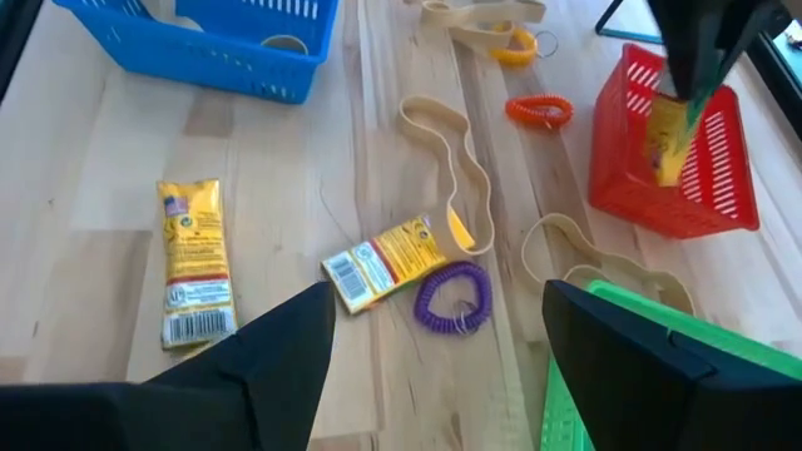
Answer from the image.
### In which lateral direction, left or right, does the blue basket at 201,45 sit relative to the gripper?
left

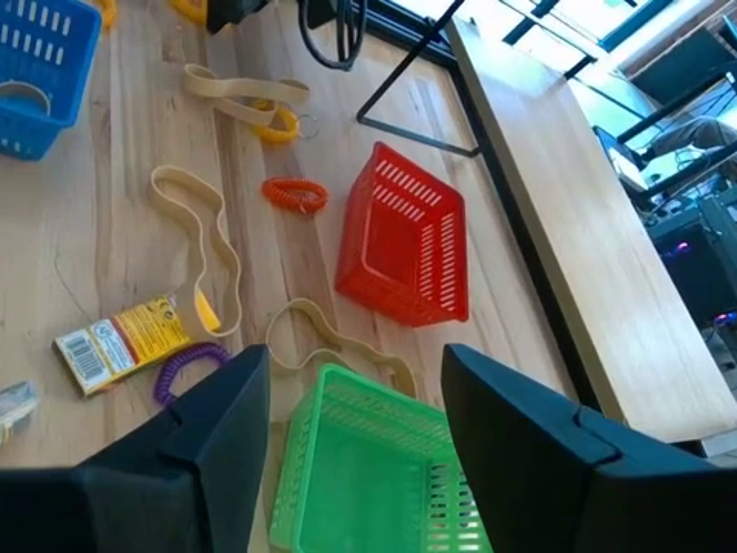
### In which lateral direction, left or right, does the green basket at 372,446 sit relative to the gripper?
right

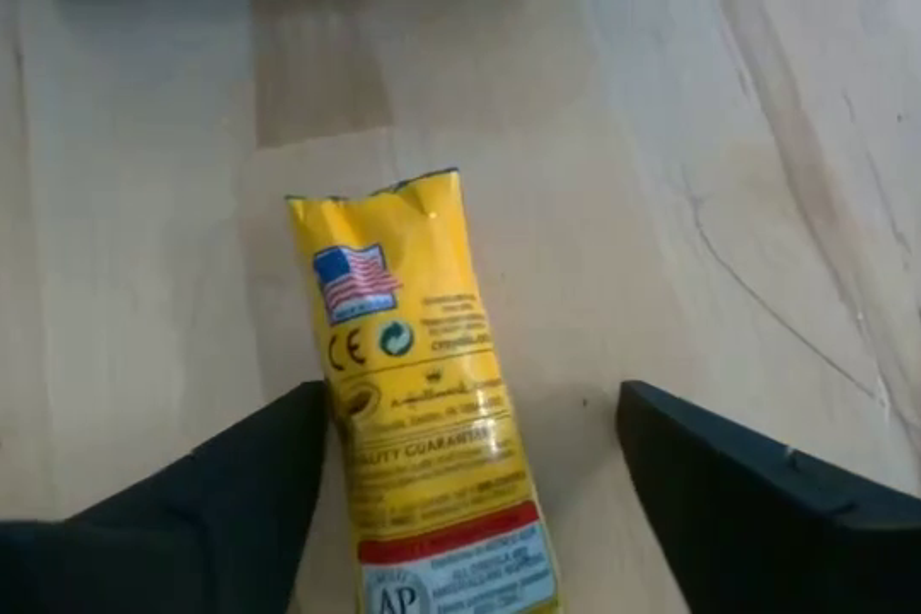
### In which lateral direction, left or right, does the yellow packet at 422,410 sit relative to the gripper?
left

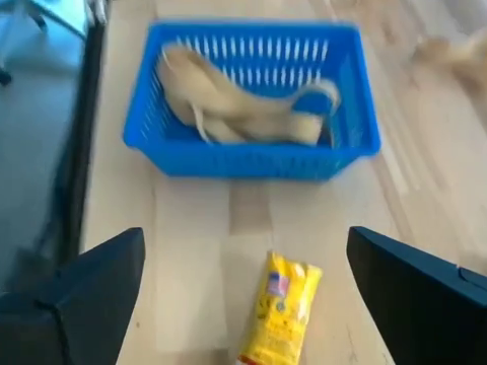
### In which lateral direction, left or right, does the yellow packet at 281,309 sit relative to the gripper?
right

